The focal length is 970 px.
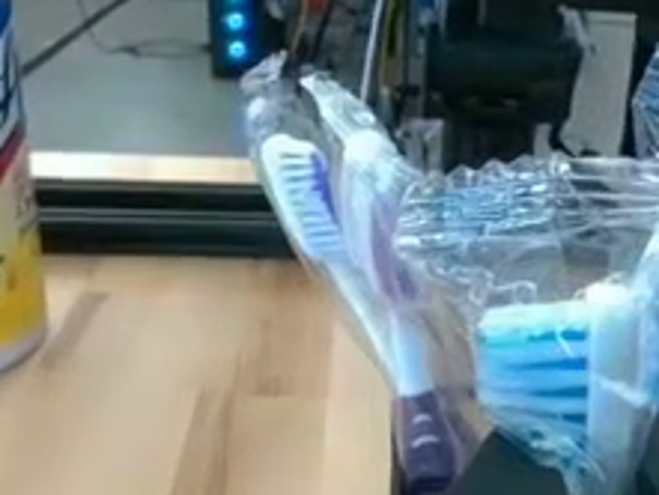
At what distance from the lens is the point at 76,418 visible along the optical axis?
42.8 centimetres

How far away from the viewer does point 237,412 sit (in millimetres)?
431

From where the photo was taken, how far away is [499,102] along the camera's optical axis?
1.750 ft

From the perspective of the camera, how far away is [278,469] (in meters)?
0.391

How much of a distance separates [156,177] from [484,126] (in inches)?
10.58

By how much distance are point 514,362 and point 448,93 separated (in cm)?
44.8

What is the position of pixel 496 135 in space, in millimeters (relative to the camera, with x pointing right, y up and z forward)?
(96, 63, 543)

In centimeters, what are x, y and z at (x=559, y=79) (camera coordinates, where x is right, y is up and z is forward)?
(12.6, 9.2, 51.6)

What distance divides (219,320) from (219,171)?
225 mm

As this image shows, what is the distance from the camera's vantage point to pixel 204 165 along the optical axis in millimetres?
729

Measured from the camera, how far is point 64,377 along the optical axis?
1.504 feet

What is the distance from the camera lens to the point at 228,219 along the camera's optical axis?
0.586 m

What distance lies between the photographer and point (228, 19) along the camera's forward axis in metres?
3.709

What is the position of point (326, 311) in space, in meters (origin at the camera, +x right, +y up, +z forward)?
(0.001, -0.034, 0.518)

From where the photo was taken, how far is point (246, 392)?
44.7cm
